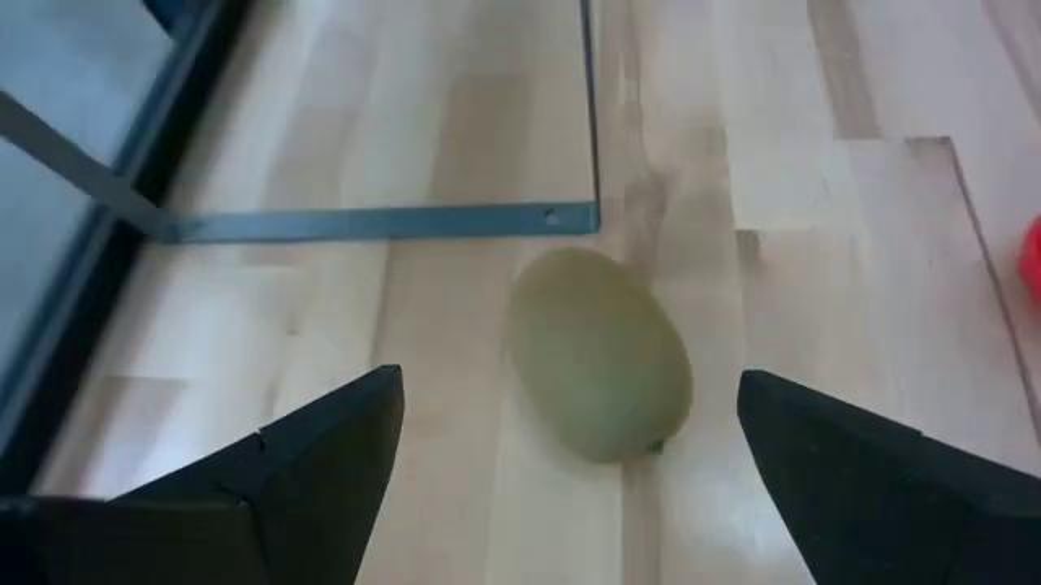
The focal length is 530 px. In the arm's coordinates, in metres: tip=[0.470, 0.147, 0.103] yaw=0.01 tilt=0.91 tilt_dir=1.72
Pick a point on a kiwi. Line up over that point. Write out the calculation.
Kiwi: at (597, 355)
Spot straight below the gripper: (596, 463)
Error right in the picture ≈ 0.004 m
Error up in the picture ≈ 0.026 m
Picture right, in the arm's axes = (cos(yaw), sin(yaw)) = (cos(0.01), sin(0.01)) = (1.000, 0.010)
Picture up, in the arm's axes = (-sin(yaw), cos(yaw)) = (-0.010, 1.000)
Move = error right * picture right + error up * picture up = 0.004 * (1.000, 0.010) + 0.026 * (-0.010, 1.000) = (0.004, 0.026) m
Target = tip + move = (0.470, 0.147) + (0.004, 0.026) = (0.474, 0.173) m
Length of the move = sqrt(0.004^2 + 0.026^2) = 0.026 m
Lined up to begin with (within 0.02 m)? 0.026 >= 0.02, so no
